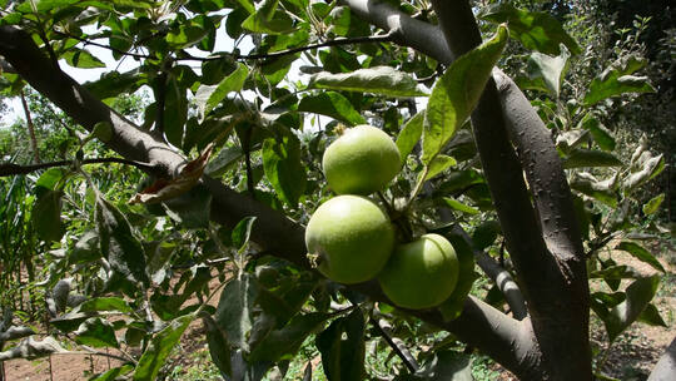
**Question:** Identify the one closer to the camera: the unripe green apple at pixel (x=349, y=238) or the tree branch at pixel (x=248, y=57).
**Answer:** the unripe green apple

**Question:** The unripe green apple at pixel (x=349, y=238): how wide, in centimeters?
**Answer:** approx. 5.9 centimeters

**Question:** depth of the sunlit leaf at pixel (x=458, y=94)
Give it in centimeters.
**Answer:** approx. 37.9 centimeters

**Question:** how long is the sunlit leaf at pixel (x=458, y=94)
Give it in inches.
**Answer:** approx. 3.7 inches

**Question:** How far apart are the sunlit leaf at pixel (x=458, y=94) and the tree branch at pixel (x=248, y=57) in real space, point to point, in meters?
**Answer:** approx. 0.308 meters

